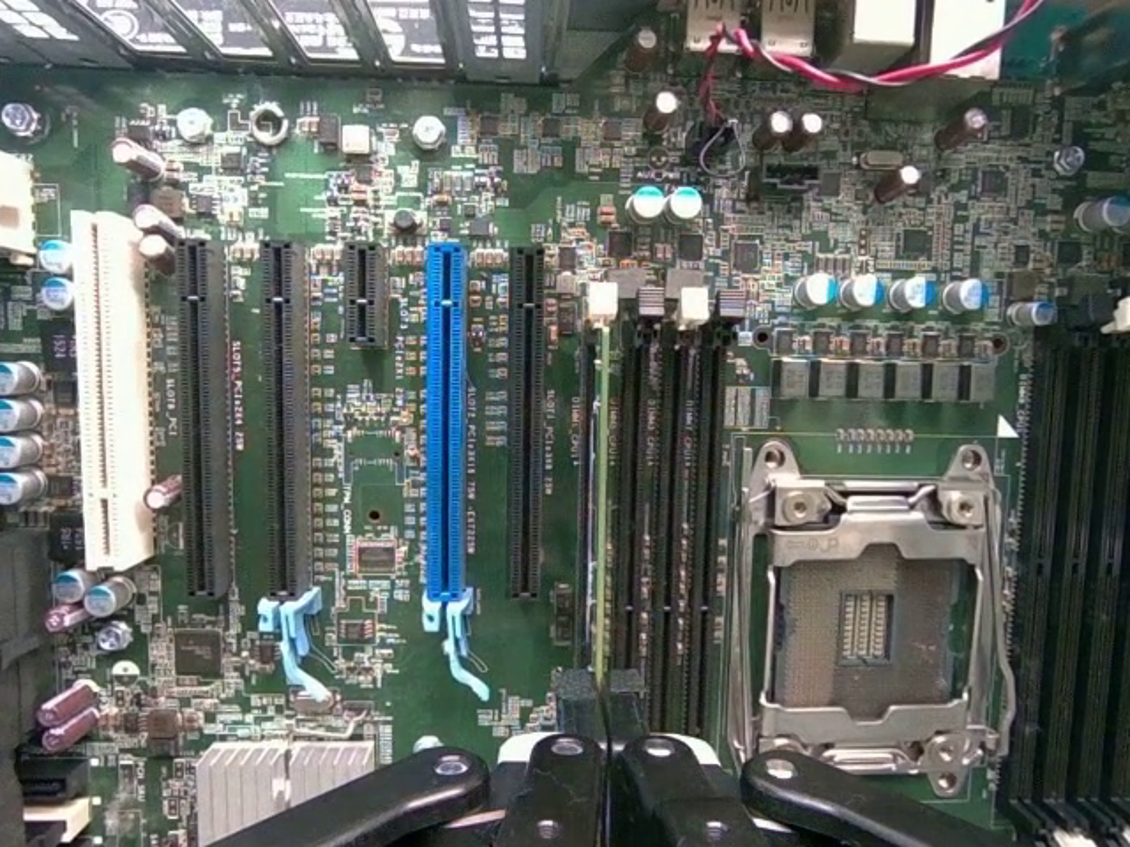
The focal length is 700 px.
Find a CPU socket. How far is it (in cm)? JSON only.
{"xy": [878, 618], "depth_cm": 19.5}
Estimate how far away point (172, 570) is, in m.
0.184
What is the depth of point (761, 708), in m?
0.192
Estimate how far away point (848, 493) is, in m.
0.189
